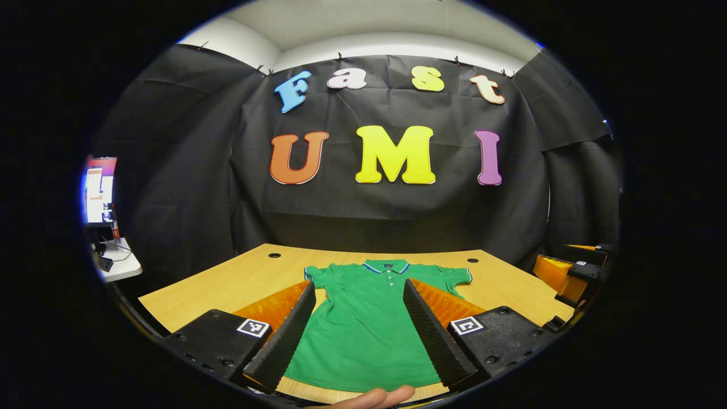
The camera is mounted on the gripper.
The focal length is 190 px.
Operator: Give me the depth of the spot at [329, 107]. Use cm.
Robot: Around 76.5 cm
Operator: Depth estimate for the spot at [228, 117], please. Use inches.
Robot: Around 26.4 in
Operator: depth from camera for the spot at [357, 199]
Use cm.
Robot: Around 73.3 cm
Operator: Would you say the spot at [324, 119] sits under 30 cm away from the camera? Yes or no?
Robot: No
